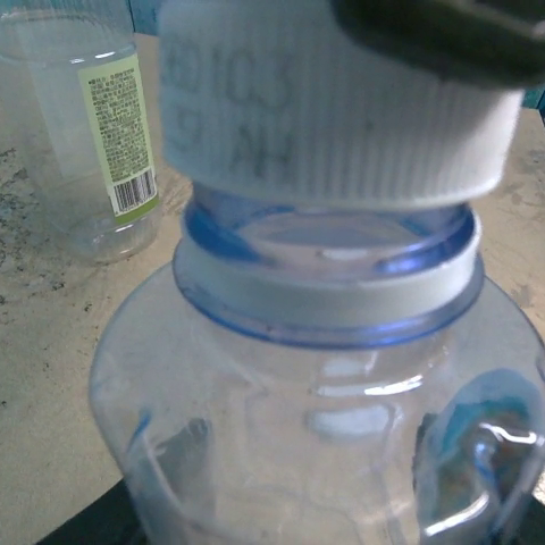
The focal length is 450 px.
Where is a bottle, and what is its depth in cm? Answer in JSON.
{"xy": [63, 56], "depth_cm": 18.6}
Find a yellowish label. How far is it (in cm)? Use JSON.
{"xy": [112, 91], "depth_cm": 20.6}
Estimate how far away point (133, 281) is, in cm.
26.2
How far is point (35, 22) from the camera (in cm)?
17.7
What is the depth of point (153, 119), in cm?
40.3
